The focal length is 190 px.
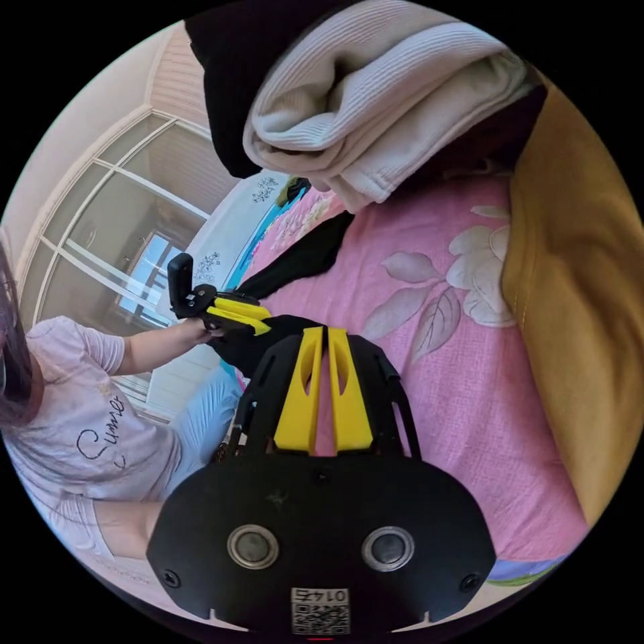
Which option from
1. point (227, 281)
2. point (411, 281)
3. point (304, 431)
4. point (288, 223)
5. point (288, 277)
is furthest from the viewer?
point (227, 281)

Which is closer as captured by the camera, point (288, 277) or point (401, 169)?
point (401, 169)

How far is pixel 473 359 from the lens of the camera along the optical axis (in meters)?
0.09

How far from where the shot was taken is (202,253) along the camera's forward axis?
1419mm

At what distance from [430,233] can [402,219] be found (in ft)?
0.17

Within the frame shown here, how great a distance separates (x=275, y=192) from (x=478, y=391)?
230.4 centimetres

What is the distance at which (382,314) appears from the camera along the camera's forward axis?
0.15 m

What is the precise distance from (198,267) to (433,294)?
1831mm

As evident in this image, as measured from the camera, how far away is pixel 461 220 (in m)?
0.12

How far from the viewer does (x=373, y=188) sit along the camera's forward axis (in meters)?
0.12

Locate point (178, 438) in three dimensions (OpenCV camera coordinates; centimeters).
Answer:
(-51.0, 38.2, 48.0)

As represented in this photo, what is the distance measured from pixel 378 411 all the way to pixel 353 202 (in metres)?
0.18

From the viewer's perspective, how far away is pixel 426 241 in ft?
0.46

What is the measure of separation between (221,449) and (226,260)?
1556 millimetres

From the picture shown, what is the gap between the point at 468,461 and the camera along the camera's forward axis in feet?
0.22

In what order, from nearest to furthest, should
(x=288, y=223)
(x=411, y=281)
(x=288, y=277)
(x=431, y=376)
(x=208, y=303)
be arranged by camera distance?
1. (x=431, y=376)
2. (x=411, y=281)
3. (x=208, y=303)
4. (x=288, y=277)
5. (x=288, y=223)

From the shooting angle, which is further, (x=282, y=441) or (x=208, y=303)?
(x=208, y=303)

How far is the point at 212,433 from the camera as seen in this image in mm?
559

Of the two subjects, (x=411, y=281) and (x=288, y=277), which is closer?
(x=411, y=281)

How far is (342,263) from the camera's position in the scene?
0.23 m

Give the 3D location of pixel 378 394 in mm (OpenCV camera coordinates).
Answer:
(23, 27, 74)

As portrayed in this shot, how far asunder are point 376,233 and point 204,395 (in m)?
0.80

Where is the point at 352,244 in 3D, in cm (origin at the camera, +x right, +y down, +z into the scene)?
(3.8, -11.1, 23.2)
